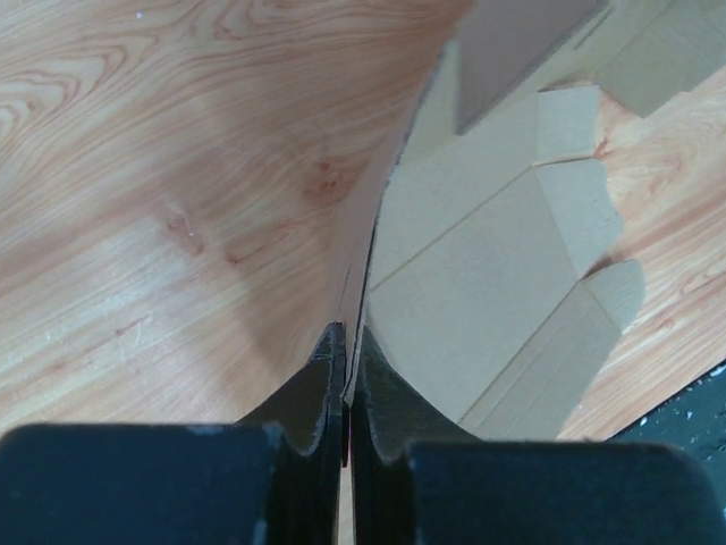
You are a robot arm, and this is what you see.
Estimate the true distance between the spot at [157, 166] and the spot at [557, 120].
A. 37.5 centimeters
B. 88.3 centimeters
C. 24.4 centimeters
D. 57.6 centimeters
C
how far away is the spot at [707, 380] from the camera in this shot
A. 39.5 centimeters
B. 18.7 centimeters
A
Quick one: the spot at [557, 120] nearer the lens than the spot at [75, 325]?
A. No
B. Yes
A
I want to know how far the spot at [534, 422] is from the camera.
A. 33.7 centimeters
B. 3.7 centimeters
C. 16.1 centimeters
D. 7.7 centimeters
A
Of the two, the spot at [398, 119] and the spot at [463, 453], which is closest to the camera?
A. the spot at [463, 453]
B. the spot at [398, 119]
A
How much distance separates the camera from the spot at [157, 166]?
A. 79.4 centimeters
B. 46.5 centimeters
C. 27.2 centimeters
D. 135.7 centimeters
C
